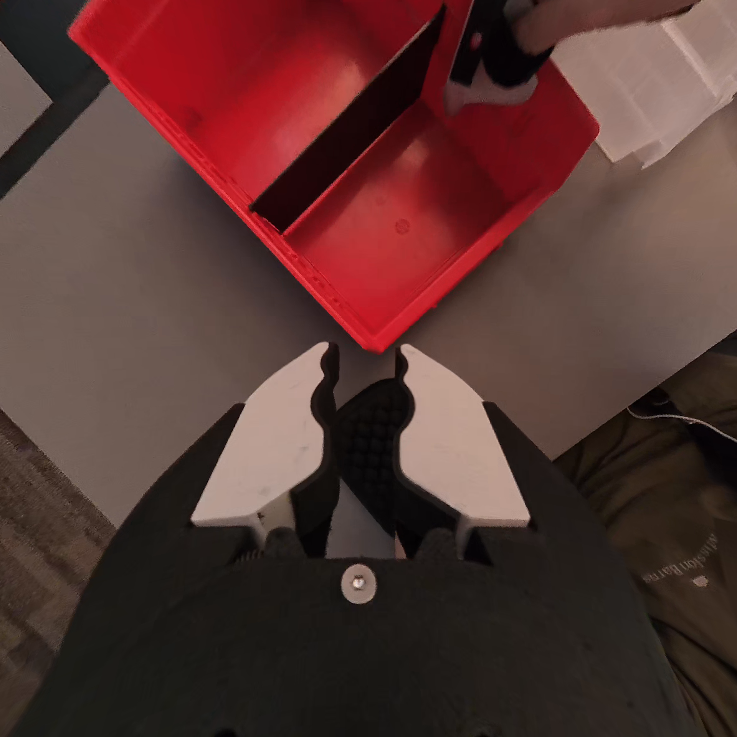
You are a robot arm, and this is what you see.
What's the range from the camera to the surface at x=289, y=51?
0.290 metres.

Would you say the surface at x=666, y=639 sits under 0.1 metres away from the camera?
No.

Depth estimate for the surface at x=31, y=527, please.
1.175 metres.

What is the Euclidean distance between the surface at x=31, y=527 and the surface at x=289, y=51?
1.747 metres.

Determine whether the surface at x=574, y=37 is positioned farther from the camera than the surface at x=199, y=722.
Yes.

